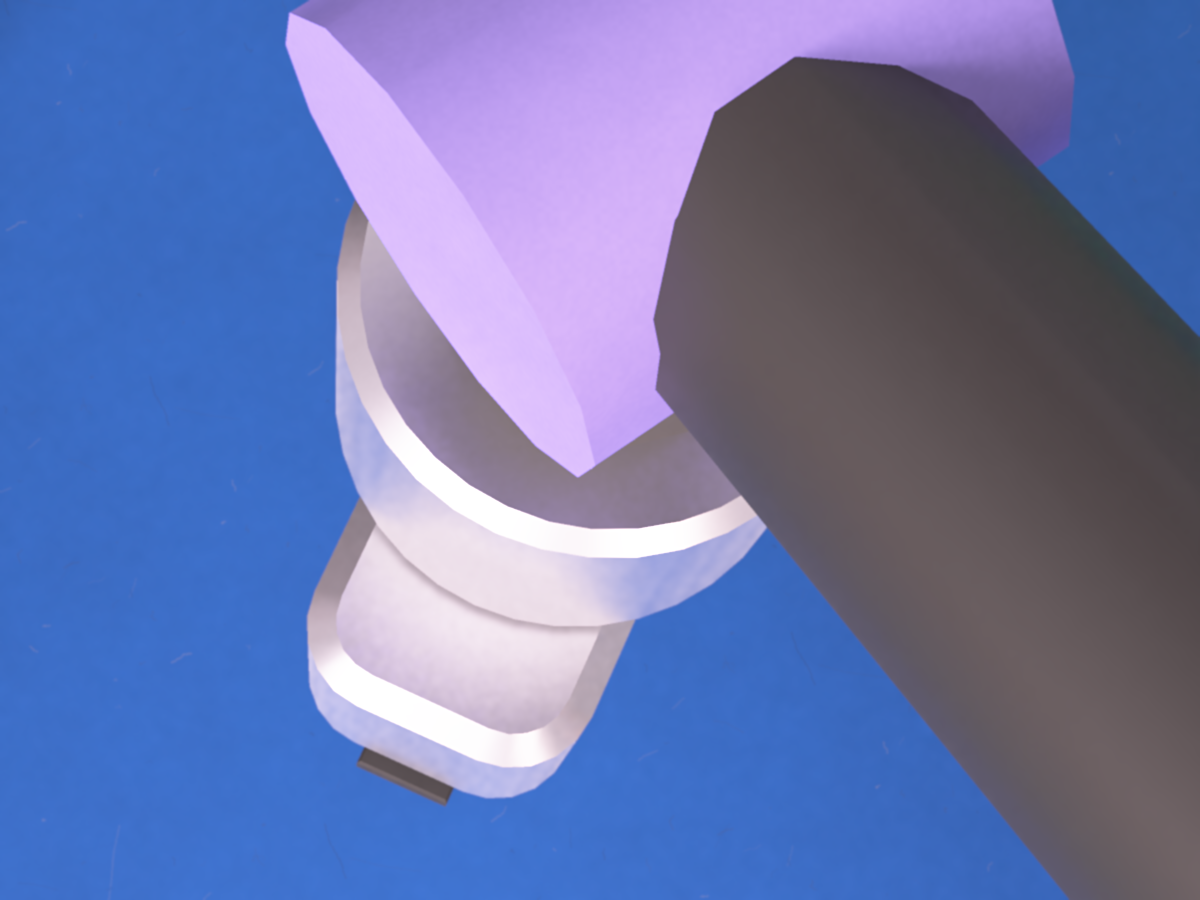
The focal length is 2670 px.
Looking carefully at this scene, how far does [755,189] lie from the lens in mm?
255

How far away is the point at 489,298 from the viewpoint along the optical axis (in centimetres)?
27.1

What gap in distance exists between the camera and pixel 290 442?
4.531 feet

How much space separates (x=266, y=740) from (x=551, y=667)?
0.954 m

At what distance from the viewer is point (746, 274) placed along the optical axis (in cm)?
25.3

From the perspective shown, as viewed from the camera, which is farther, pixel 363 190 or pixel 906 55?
pixel 363 190

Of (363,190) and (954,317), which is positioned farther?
(363,190)

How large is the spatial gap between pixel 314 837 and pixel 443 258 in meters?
1.069

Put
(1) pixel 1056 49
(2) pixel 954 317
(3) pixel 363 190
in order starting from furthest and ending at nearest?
(3) pixel 363 190, (1) pixel 1056 49, (2) pixel 954 317

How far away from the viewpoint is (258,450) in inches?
54.31

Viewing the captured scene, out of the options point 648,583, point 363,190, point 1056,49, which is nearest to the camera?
point 1056,49

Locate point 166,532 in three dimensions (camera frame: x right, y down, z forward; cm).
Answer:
(-22.1, 4.2, 136.6)

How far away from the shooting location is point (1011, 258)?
24.8 cm

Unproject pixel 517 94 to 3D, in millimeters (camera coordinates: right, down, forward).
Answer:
(-8, -34, 256)

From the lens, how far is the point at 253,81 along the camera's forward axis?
1441 mm

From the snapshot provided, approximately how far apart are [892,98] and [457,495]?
107 millimetres

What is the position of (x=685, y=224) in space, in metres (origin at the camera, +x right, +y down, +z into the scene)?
(0.008, -0.022, 0.258)

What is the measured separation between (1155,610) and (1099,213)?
1224 millimetres

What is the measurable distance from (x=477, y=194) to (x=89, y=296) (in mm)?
1180

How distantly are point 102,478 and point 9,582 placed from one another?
71 millimetres

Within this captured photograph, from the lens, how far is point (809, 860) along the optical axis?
1.321 metres

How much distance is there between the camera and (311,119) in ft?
4.706
